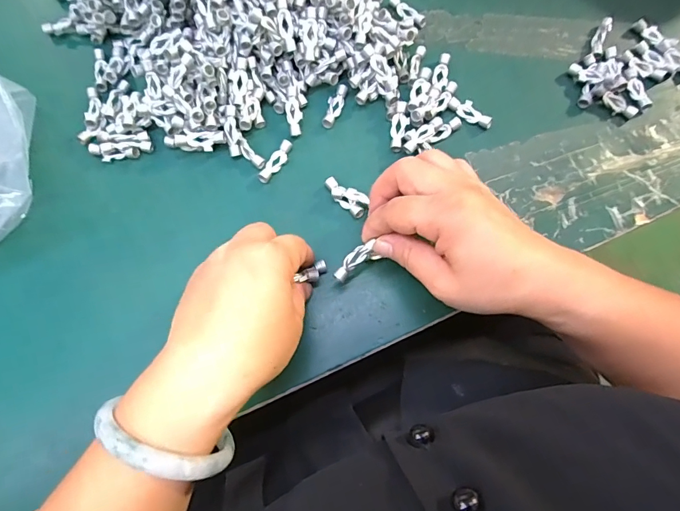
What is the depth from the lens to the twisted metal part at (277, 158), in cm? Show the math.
Opposite edges: (291, 143), (260, 181)
Real size parallel to the image plane ≈ 3.8 cm
Size in the image = √((291 - 260)² + (181 - 143)²) = 49 px
Focal length ≈ 410 px
Depth = focal length · real size / size in the image = 410 · 3.8 / 49 = 31.8 cm
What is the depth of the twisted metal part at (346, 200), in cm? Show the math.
Opposite edges: (326, 179), (366, 210)
Real size parallel to the image plane ≈ 3.8 cm
Size in the image = √((366 - 326)² + (210 - 179)²) = 51 px
Depth = focal length · real size / size in the image = 410 · 3.8 / 51 = 30.5 cm
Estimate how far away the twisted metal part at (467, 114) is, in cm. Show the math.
Opposite edges: (452, 97), (489, 127)
Real size parallel to the image plane ≈ 3.8 cm
Size in the image = √((489 - 452)² + (127 - 97)²) = 48 px
Depth = focal length · real size / size in the image = 410 · 3.8 / 48 = 32.5 cm
